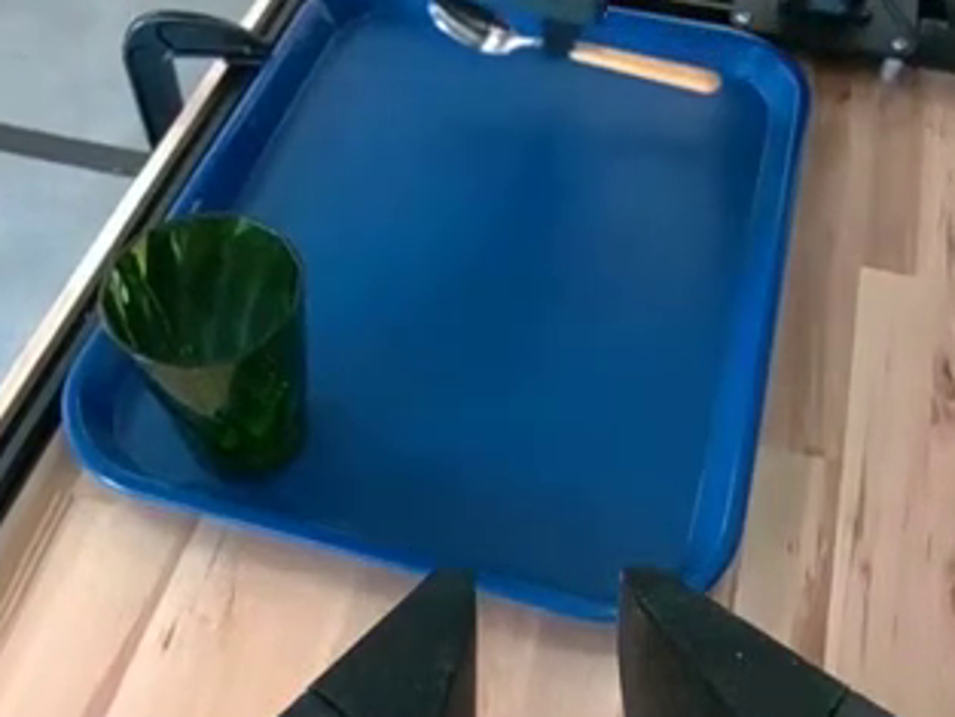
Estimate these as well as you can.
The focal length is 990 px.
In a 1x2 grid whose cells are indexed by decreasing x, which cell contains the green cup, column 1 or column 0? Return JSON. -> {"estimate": "column 1"}
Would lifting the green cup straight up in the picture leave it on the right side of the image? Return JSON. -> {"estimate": "no"}
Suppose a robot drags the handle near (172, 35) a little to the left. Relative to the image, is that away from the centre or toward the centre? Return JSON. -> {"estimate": "away from the centre"}
